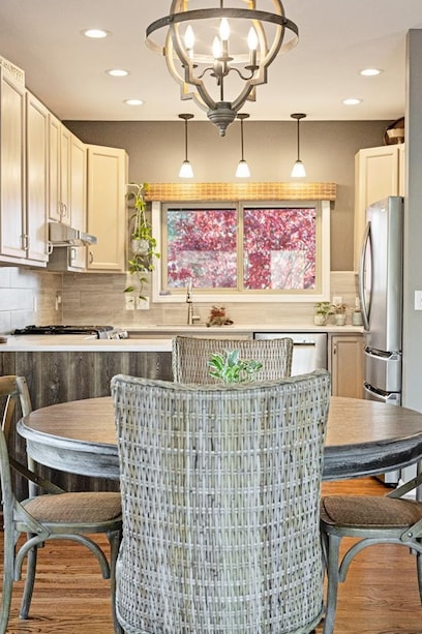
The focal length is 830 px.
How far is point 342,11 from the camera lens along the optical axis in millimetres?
4439

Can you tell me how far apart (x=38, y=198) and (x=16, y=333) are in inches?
34.4

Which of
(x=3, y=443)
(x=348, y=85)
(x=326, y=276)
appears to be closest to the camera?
(x=3, y=443)

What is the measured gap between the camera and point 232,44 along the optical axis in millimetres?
2657

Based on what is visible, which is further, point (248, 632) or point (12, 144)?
point (12, 144)

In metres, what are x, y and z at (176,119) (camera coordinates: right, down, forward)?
(-0.29, -1.64, 7.04)

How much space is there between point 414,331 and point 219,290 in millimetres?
2666

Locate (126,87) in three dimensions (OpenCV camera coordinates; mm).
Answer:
(-593, -1608, 5937)

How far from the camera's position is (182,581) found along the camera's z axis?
1779mm

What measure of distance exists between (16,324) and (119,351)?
1.55 meters

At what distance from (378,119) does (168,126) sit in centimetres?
176

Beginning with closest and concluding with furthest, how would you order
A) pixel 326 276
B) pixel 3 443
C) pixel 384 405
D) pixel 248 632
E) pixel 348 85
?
1. pixel 248 632
2. pixel 3 443
3. pixel 384 405
4. pixel 348 85
5. pixel 326 276

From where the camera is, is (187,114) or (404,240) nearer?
(404,240)

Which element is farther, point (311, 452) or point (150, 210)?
point (150, 210)

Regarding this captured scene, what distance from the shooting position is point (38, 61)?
5304mm

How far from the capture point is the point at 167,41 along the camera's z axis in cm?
264

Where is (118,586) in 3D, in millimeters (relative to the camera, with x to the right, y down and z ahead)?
(-218, 633, 1902)

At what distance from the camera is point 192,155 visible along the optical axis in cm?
713

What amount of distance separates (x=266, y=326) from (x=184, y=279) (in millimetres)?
992

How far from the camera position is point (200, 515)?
68.9 inches

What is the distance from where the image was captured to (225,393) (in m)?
1.68

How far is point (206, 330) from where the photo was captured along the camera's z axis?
6.53 meters

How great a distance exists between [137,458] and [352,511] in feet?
3.32
